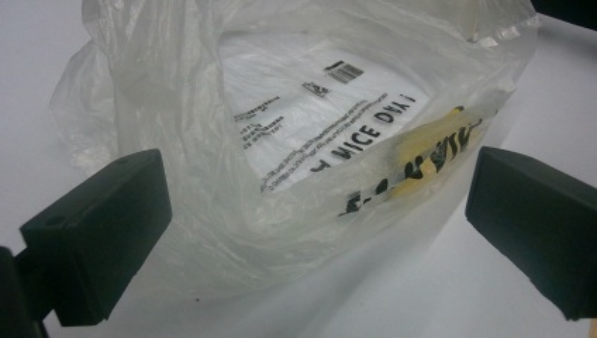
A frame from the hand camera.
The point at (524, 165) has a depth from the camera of 75 mm.
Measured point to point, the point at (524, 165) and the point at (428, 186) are 97 mm apart.
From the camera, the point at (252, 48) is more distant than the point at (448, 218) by 100 mm.
